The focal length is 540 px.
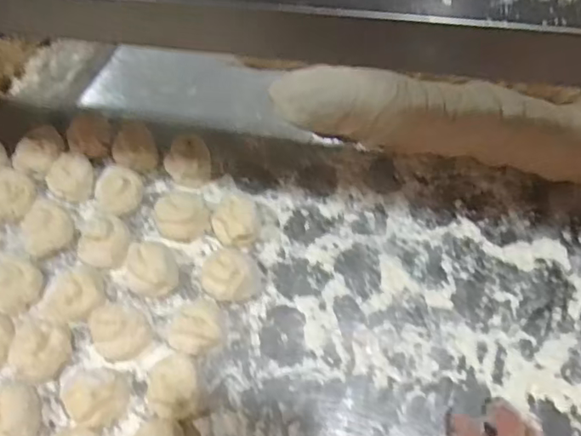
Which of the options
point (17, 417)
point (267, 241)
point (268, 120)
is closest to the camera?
point (17, 417)

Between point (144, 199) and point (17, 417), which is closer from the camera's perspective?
point (17, 417)

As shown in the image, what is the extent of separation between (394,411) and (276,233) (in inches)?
8.01

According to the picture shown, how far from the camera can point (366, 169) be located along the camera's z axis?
59.5 cm

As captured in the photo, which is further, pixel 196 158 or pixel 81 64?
pixel 81 64

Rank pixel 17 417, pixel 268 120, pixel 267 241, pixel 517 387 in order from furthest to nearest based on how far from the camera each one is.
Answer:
pixel 268 120 → pixel 267 241 → pixel 517 387 → pixel 17 417

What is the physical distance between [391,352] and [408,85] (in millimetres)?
288

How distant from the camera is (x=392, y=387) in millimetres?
494

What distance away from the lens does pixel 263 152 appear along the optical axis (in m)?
0.610

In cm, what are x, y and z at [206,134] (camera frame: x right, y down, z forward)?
(-9.9, -9.7, 61.9)

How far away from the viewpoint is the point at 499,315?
0.527 meters

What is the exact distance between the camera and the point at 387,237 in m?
0.563

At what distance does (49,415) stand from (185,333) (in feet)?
0.464

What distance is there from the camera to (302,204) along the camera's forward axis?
1.895ft

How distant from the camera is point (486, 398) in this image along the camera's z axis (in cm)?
49.0

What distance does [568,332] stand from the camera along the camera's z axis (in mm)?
519

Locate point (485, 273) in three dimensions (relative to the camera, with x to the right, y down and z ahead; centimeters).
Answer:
(19.2, 5.5, 54.6)

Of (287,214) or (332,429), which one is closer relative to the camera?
(332,429)

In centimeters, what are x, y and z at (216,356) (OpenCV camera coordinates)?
(-7.0, 13.0, 49.9)

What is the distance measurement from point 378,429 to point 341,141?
0.997 feet

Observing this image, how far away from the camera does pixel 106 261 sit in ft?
1.722

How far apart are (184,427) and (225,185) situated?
0.253 m

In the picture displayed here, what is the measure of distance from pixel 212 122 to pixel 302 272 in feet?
0.712
